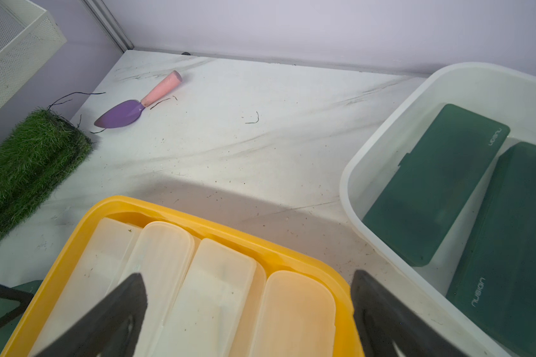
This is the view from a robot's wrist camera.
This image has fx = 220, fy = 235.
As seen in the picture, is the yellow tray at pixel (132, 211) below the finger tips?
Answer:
no
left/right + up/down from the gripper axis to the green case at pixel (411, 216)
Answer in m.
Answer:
right by 0.183 m and down by 0.070 m
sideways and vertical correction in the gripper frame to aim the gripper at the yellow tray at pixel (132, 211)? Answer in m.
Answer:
left by 0.155 m and down by 0.101 m
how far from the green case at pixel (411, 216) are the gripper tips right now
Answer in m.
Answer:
0.233 m
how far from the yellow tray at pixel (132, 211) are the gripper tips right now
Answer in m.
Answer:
0.252 m
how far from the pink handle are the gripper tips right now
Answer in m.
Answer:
0.435 m
